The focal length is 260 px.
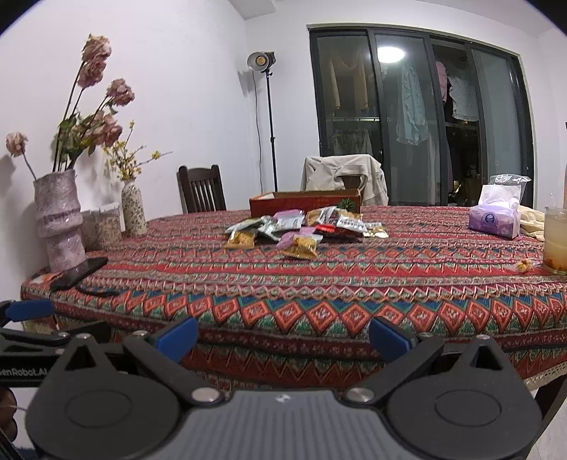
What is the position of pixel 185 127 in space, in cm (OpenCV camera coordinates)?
(-51.2, -66.5, 118.5)

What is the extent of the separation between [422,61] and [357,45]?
0.653 m

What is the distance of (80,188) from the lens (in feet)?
2.047

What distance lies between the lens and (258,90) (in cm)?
190.1

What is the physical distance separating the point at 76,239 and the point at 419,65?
9.254 feet

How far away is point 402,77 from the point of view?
1855 mm

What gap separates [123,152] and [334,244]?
0.706m

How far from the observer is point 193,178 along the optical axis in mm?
1261

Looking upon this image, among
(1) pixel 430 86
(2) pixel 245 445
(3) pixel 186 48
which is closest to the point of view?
(2) pixel 245 445

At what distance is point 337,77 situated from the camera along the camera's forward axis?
1989mm

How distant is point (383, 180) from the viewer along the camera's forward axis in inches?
58.48

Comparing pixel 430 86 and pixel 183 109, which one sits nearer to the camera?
pixel 183 109

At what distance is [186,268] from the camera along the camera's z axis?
43.8cm

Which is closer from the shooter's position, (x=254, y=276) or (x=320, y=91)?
(x=254, y=276)

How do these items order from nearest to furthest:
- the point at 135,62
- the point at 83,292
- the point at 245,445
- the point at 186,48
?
the point at 245,445, the point at 83,292, the point at 135,62, the point at 186,48

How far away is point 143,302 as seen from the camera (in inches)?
12.47

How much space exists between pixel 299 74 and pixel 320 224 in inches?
80.39

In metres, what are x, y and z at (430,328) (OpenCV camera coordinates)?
(0.148, 0.074, 0.230)

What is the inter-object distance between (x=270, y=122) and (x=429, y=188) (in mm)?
1566

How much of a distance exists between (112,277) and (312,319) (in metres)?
0.383

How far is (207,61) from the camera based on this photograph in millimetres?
1300

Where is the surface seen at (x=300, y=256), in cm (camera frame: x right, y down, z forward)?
(2.7, 0.1, 43.4)
